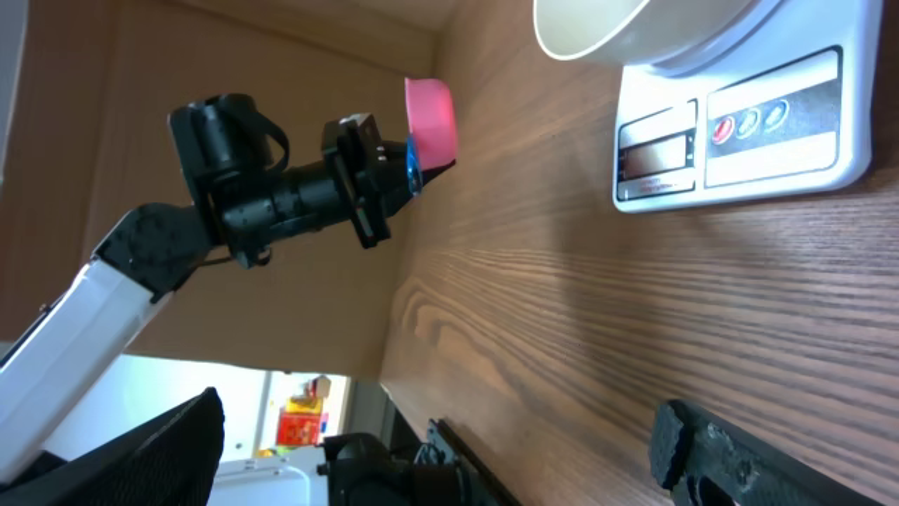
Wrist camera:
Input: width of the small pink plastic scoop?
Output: about 3.6 centimeters
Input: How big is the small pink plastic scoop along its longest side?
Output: about 6.8 centimeters
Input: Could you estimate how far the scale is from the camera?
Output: about 23.6 centimeters
